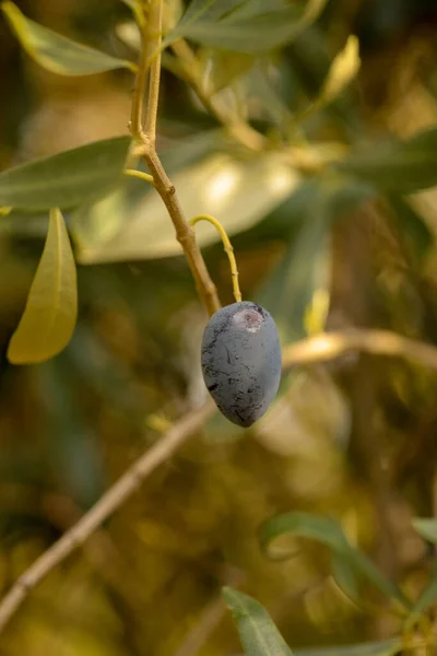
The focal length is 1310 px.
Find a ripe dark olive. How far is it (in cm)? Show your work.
Location: (241, 361)
Edge pixels: (239, 303), (245, 426)
Apparent size = √((245 − 239)² + (426 − 303)²) = 123 px
Real size ≈ 1.8 cm
Depth = focal length × real size ÷ apparent size = 1310 × 1.8 ÷ 123 = 19.2 cm
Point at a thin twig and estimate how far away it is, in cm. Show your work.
Location: (182, 234)
Edge pixels: (150, 151), (215, 311)
Apparent size = √((215 − 150)² + (311 − 151)²) = 173 px
Real size ≈ 2.5 cm
Depth = focal length × real size ÷ apparent size = 1310 × 2.5 ÷ 173 = 18.9 cm
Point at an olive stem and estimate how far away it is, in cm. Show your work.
Location: (226, 248)
Edge pixels: (207, 214), (240, 301)
Apparent size = √((240 − 207)² + (301 − 214)²) = 93 px
Real size ≈ 1.4 cm
Depth = focal length × real size ÷ apparent size = 1310 × 1.4 ÷ 93 = 19.7 cm
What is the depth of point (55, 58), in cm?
20.4
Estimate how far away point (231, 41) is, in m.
0.218
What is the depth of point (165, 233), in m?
0.286
